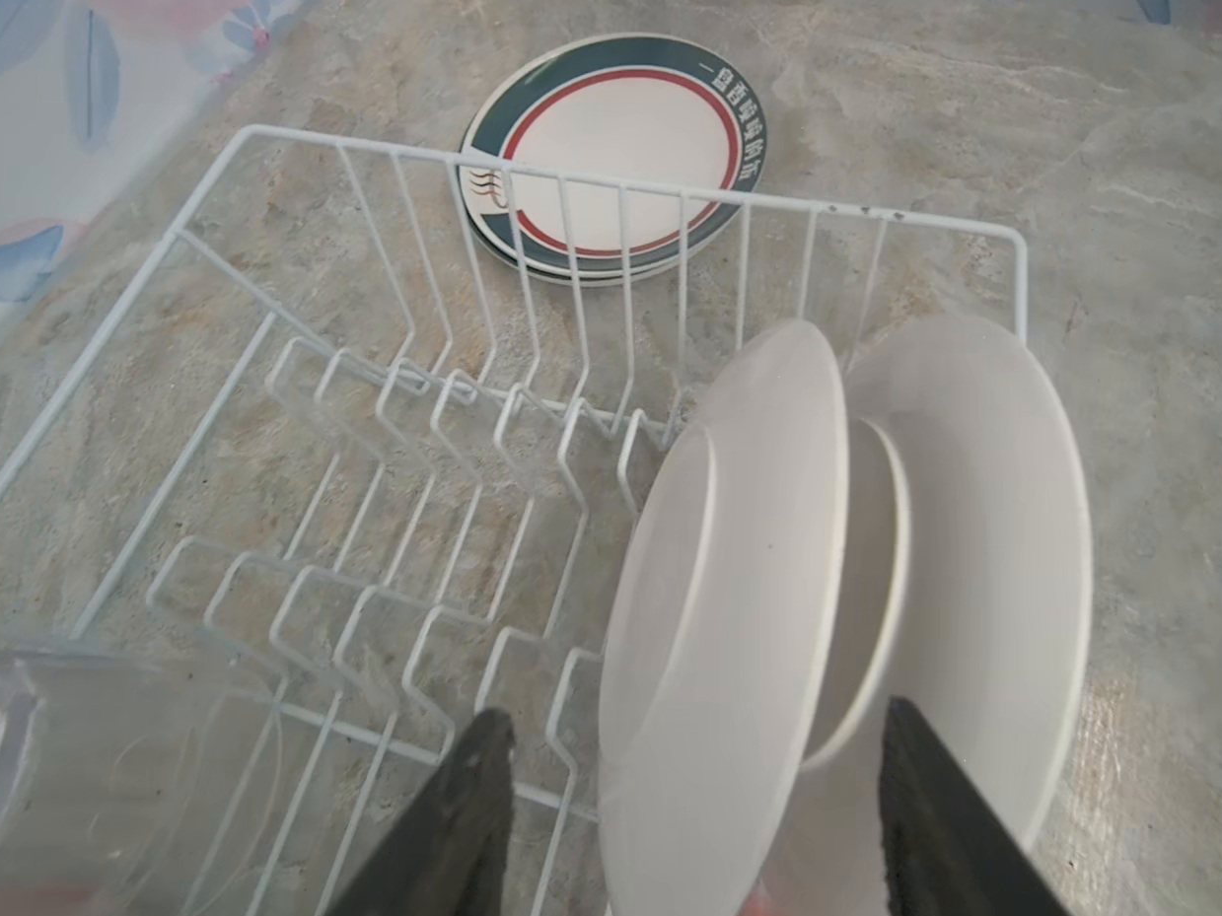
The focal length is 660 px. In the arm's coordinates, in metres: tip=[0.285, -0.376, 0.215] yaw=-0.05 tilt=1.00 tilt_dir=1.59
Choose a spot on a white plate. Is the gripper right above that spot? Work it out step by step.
White plate: at (1017, 657)
Spot straight below the gripper: (730, 767)
Gap right in the image ~ 0.066 m
Gap up in the image ~ 0.016 m
Image right, in the arm's axes = (cos(yaw), sin(yaw)) = (cos(-0.05), sin(-0.05)) = (0.999, -0.050)
Image up, in the arm's axes = (-sin(yaw), cos(yaw)) = (0.050, 0.999)
Move = gap right * image right + gap up * image up = 0.066 * (0.999, -0.050) + 0.016 * (0.050, 0.999) = (0.067, 0.013) m
Goal = tip + move = (0.285, -0.376) + (0.067, 0.013) = (0.352, -0.363) m
Distance to move = sqrt(0.067**2 + 0.013**2) = 0.068 m
Lined up (within 0.02 m)? 0.068 >= 0.02, so no
